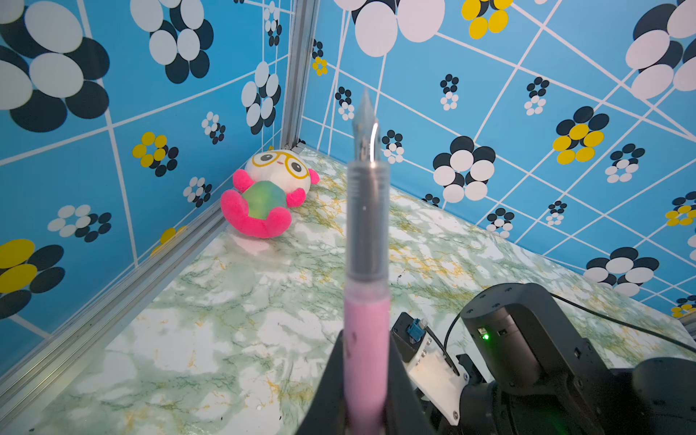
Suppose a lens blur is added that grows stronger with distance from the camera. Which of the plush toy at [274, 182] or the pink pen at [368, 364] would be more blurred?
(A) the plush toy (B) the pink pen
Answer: A
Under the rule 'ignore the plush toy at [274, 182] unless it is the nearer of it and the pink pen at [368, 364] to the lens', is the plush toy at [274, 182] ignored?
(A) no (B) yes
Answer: B
